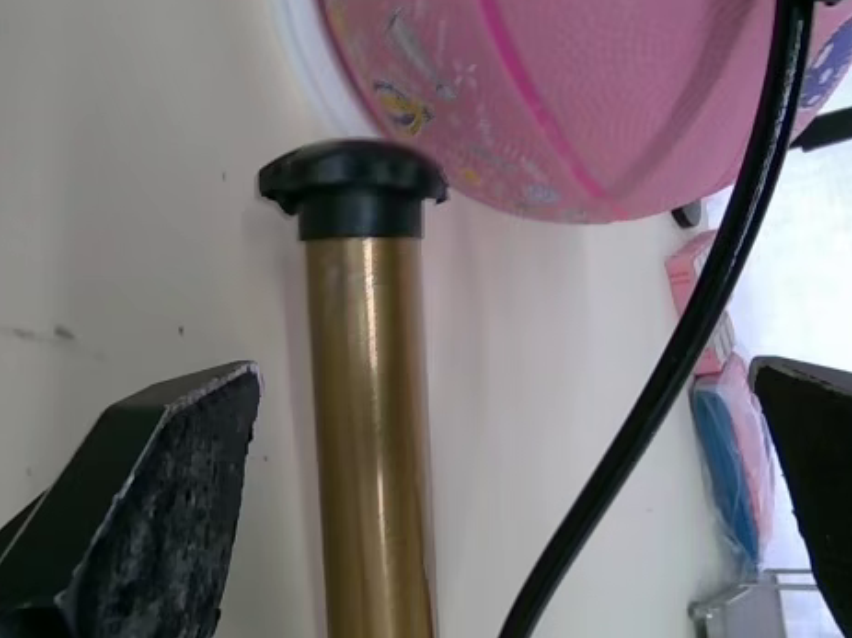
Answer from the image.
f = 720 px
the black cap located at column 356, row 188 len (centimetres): 5.0
